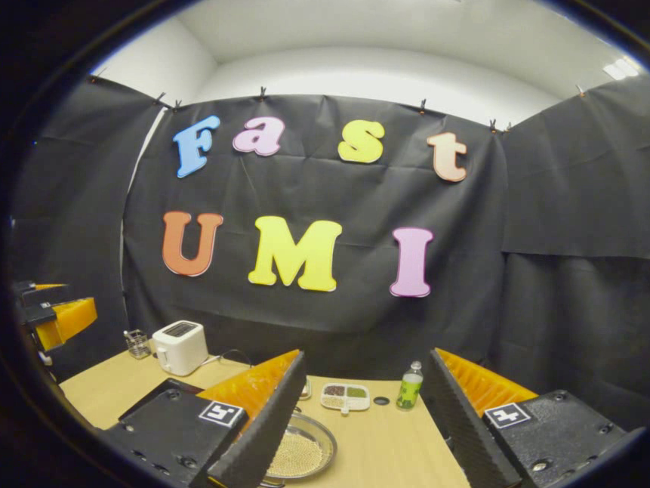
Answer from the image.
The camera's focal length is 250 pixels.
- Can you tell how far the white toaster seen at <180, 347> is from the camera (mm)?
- Around 638 millimeters.
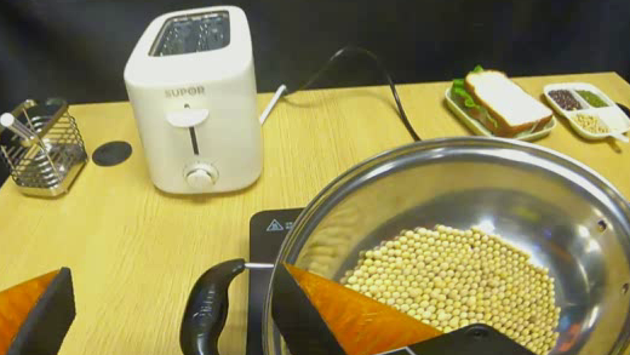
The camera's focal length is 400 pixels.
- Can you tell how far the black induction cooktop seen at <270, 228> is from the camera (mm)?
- Around 296 millimeters.
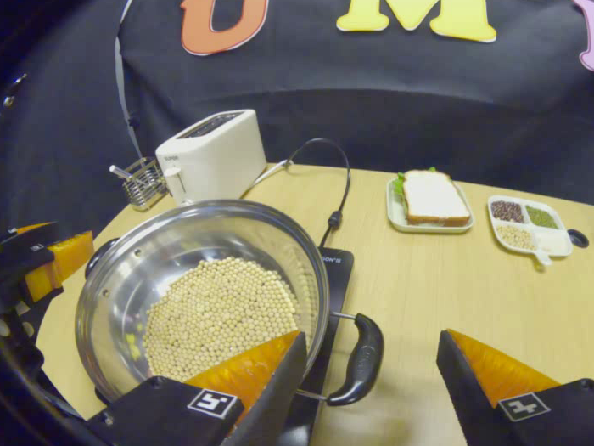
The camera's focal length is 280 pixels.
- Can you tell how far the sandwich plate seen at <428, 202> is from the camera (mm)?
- Around 410 millimeters.
